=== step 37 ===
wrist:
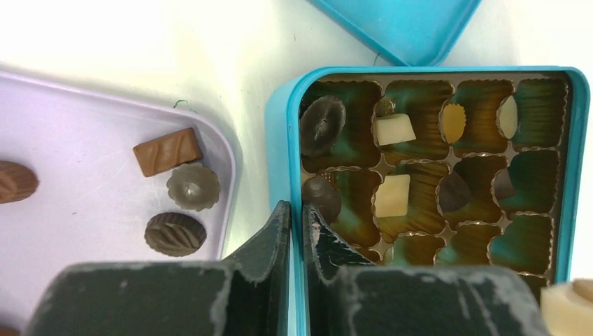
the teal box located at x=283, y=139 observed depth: 14 cm
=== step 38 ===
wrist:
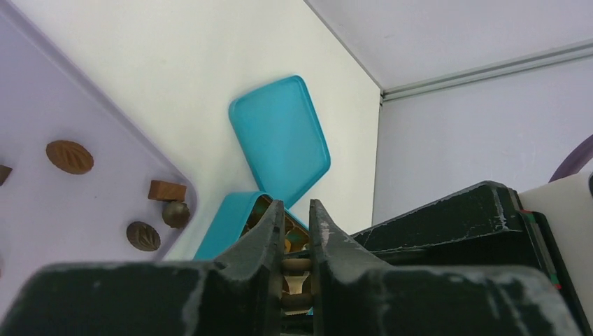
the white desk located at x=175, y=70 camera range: 35 cm
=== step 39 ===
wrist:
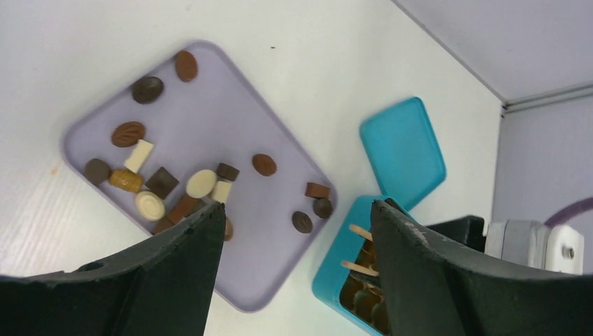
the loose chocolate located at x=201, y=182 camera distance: 35 cm
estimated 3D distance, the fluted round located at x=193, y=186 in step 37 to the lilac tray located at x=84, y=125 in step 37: 7 cm
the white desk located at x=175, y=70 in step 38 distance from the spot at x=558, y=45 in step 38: 76 cm
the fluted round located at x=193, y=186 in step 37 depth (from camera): 17 cm
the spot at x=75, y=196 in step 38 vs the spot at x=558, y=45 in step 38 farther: the spot at x=558, y=45 in step 38
